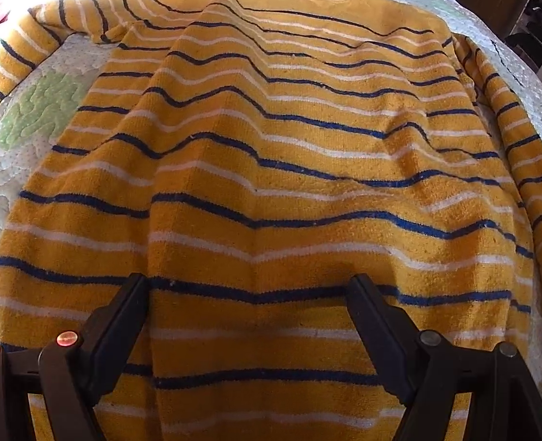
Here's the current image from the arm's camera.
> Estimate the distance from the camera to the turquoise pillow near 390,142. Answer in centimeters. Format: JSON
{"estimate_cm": null}
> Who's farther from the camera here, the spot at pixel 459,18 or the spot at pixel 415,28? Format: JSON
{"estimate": "spot at pixel 459,18"}
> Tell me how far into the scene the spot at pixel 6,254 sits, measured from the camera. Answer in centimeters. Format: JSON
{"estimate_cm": 10.0}
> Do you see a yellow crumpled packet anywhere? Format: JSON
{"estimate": false}
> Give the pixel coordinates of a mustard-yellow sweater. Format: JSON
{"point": [277, 172]}
